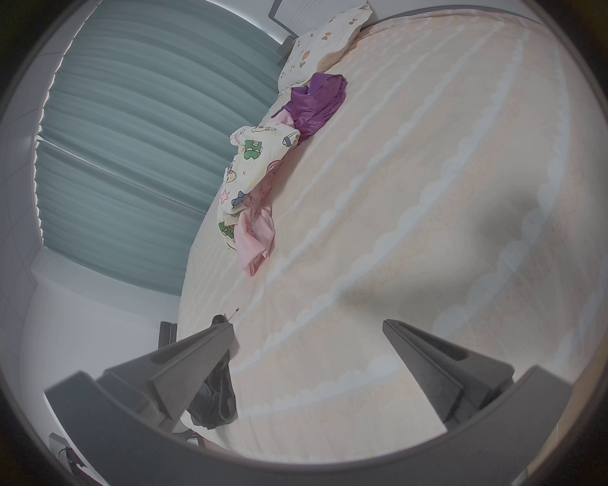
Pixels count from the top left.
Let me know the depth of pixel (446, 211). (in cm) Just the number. 9.7
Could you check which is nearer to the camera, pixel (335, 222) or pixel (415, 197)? pixel (415, 197)
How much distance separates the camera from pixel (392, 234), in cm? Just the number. 12.7
